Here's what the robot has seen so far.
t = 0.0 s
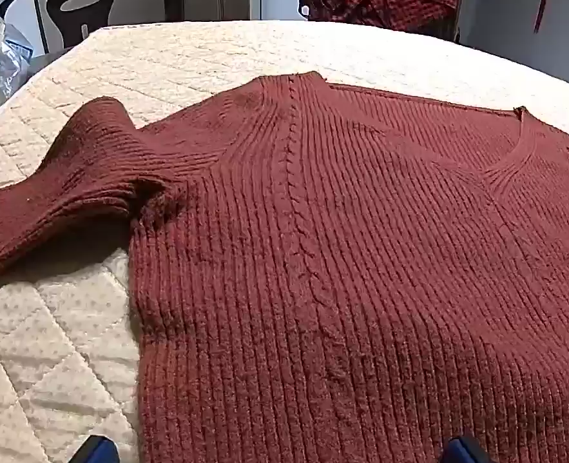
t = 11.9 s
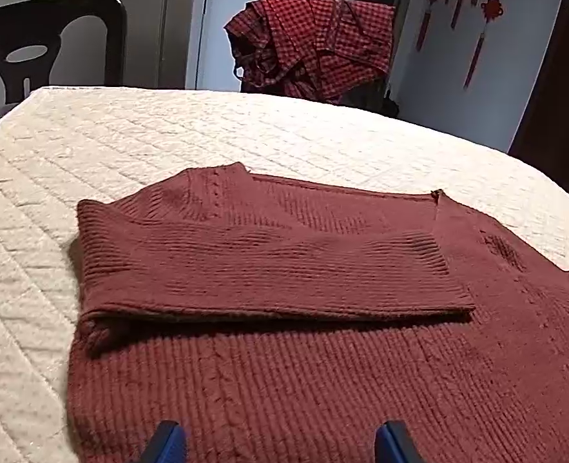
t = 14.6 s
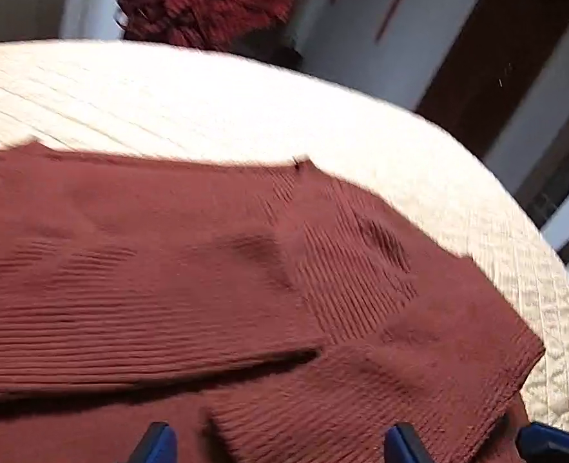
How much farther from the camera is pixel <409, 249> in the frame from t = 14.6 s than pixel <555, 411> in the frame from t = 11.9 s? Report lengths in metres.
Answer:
0.094
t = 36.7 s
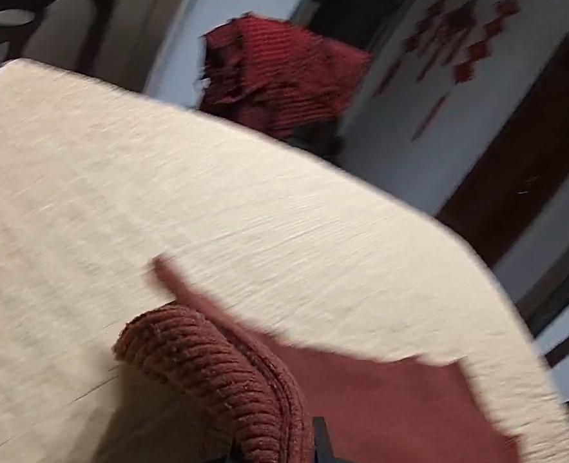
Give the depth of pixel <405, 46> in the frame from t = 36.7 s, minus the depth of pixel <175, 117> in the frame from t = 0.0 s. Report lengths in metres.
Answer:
2.970
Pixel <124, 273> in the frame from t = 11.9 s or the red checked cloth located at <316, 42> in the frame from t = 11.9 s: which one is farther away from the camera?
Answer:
red checked cloth located at <316, 42> in the frame from t = 11.9 s
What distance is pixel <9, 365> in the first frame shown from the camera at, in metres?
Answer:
0.120
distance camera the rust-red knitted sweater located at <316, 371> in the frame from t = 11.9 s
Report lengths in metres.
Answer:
0.171
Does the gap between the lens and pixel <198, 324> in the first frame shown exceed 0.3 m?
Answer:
No.
